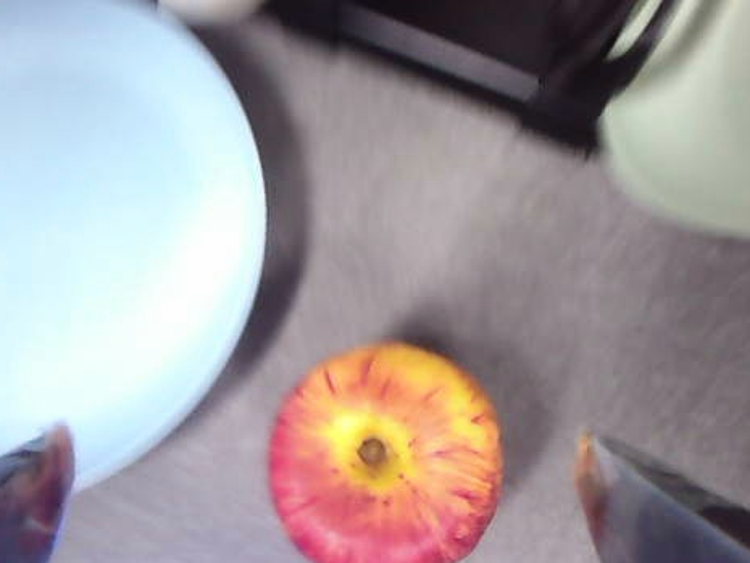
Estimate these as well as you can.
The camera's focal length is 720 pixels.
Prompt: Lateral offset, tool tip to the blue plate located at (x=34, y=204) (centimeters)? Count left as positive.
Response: +11.2

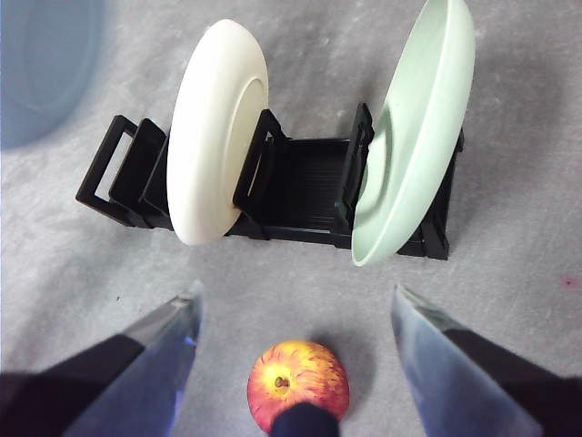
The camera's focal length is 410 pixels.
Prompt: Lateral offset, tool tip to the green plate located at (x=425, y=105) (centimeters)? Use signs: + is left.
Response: -6.6

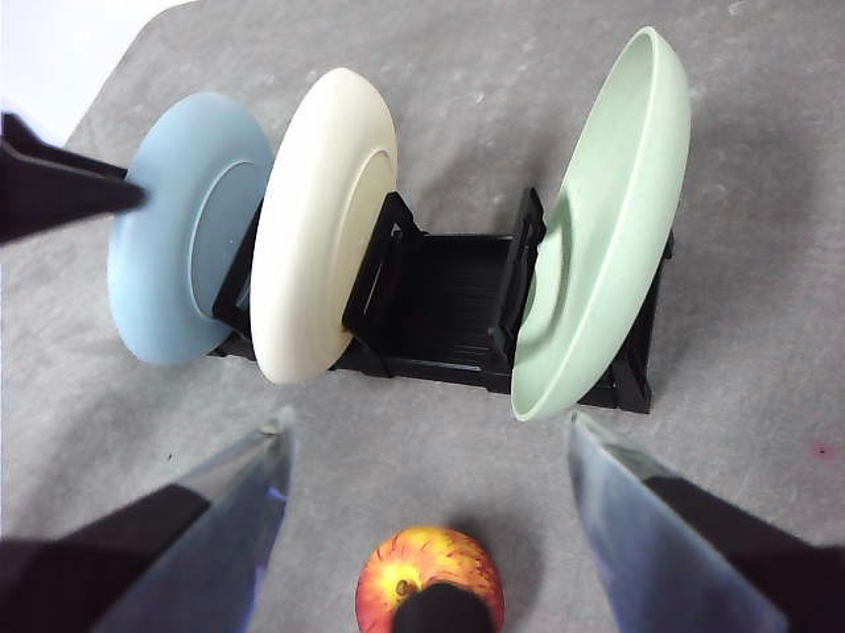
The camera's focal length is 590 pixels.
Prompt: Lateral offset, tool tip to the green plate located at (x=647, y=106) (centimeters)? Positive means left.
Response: -7.8

